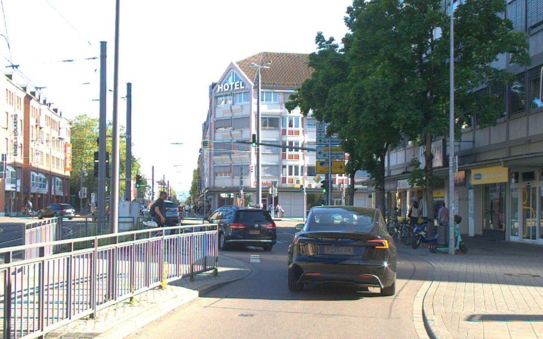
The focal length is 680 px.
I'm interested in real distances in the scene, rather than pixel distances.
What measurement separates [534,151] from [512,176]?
207 centimetres

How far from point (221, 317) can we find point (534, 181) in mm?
22030

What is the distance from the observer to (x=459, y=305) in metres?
10.7

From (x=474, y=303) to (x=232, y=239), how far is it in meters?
11.8

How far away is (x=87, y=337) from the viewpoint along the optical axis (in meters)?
7.00

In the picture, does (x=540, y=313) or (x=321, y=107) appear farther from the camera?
(x=321, y=107)

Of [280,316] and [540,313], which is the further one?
[540,313]

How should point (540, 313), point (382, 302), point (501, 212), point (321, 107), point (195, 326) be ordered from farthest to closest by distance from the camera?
point (321, 107) → point (501, 212) → point (382, 302) → point (540, 313) → point (195, 326)

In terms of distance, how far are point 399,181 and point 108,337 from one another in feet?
114

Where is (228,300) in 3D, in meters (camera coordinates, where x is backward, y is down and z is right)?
(-10.49, 1.94, -0.67)

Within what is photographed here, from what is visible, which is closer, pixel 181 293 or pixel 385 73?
pixel 181 293

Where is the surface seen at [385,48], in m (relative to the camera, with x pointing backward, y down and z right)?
(-24.88, -4.15, 4.10)

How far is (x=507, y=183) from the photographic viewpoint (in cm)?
3020

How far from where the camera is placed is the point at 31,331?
6325mm

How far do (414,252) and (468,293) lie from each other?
11.7 metres

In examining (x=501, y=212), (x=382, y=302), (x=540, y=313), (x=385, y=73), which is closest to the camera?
(x=540, y=313)

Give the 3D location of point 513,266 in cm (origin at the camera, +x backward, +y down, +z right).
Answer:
(-1803, 242, 634)

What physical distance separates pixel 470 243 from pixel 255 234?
11487 millimetres

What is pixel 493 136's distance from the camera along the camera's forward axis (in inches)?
1238

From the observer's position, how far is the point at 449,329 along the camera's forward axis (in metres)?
8.54

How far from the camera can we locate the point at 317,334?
8.05 meters

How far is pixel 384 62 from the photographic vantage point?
2635cm

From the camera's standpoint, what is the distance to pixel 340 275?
10639 millimetres
